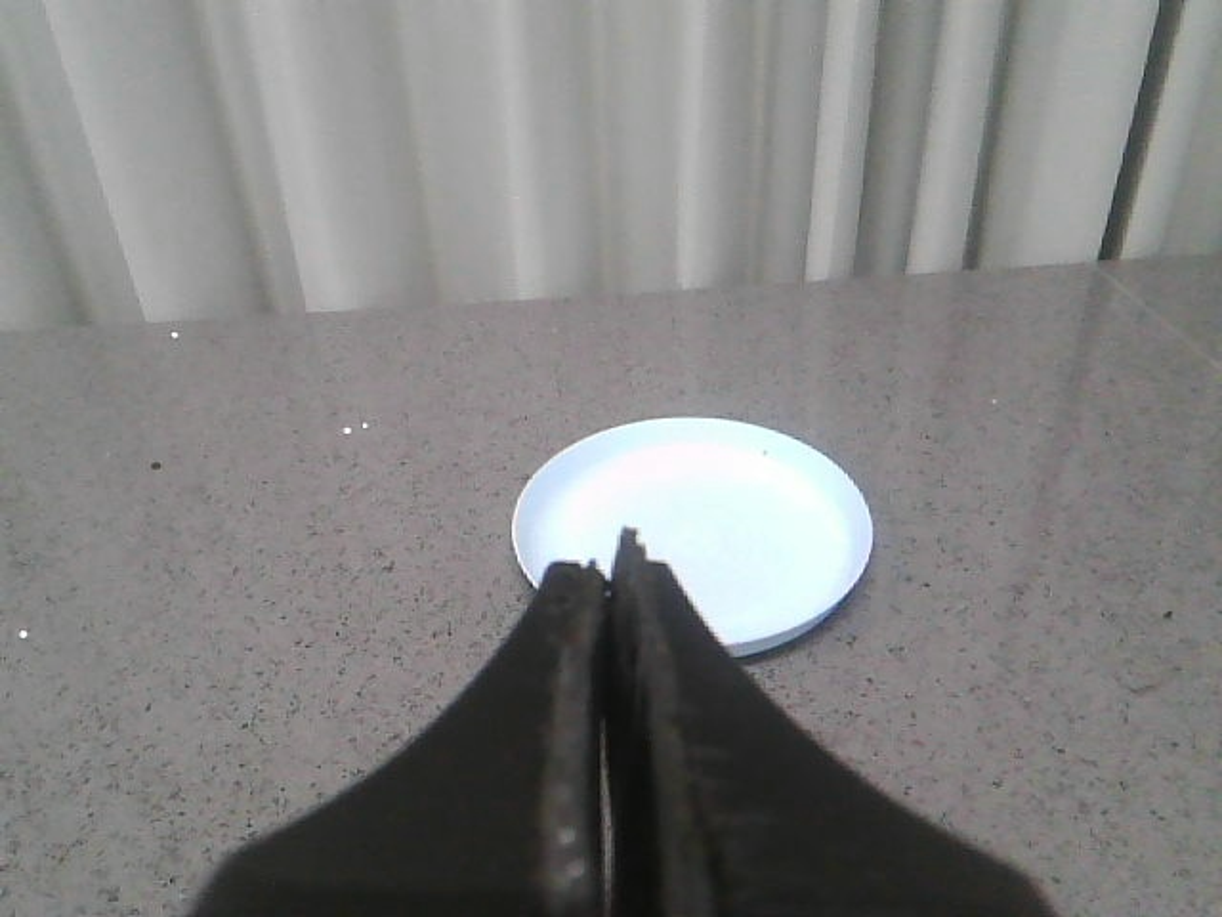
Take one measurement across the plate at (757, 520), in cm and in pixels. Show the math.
True size: about 18.3 cm
Edges: (543, 468), (856, 578)
Apparent size = sqrt((856 - 543)^2 + (578 - 468)^2) = 332 px
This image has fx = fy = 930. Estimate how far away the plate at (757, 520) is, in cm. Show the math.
Depth = focal length * true size / apparent size = 930 * 18.3 / 332 = 51.3 cm
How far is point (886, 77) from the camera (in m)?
0.71
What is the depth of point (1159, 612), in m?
0.44
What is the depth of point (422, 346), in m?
0.70
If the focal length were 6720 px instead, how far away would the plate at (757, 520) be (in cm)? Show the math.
Depth = focal length * true size / apparent size = 6720 * 18.3 / 332 = 370.4 cm
